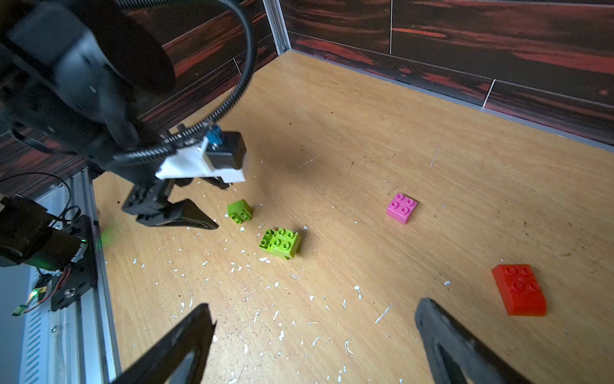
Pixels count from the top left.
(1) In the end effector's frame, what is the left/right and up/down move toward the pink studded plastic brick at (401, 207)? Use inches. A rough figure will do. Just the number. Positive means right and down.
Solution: 5, 3
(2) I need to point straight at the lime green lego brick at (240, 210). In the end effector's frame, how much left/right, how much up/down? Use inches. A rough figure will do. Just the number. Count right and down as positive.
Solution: -5, 4
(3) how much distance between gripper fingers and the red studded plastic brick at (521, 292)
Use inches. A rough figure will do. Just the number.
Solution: 11
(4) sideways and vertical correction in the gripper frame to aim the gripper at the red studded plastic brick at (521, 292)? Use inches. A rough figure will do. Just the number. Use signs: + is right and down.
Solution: 9, 4
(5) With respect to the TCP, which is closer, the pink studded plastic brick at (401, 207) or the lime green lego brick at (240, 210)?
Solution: pink studded plastic brick
